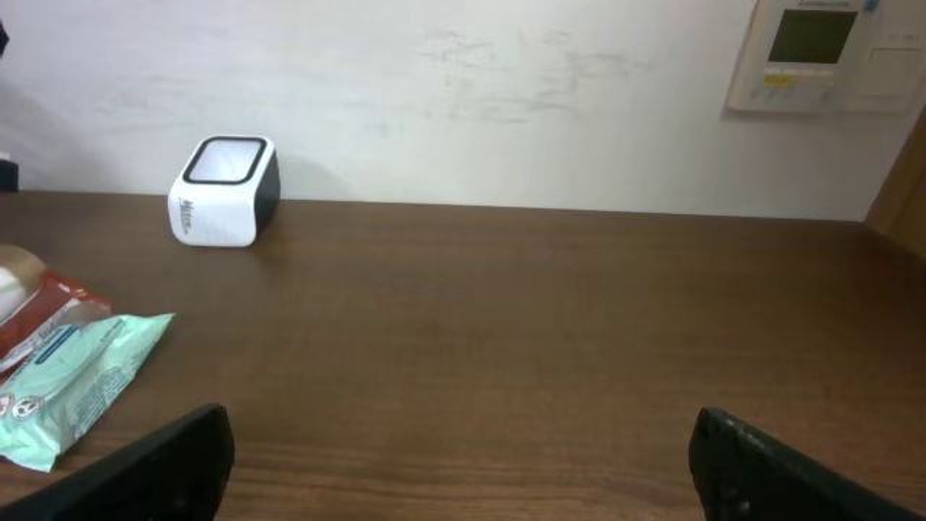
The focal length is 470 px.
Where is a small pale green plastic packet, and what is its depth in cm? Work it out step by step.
Location: (62, 388)
Endpoints: (43, 343), (107, 405)
Apparent size = √((107 − 43)² + (405 − 343)²) = 89 px
Actual size ≈ 5.4 cm
Depth = focal length × actual size ÷ apparent size = 470 × 5.4 ÷ 89 = 28.5 cm
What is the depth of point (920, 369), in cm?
38.1
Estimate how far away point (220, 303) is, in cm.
42.1
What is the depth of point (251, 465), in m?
0.279
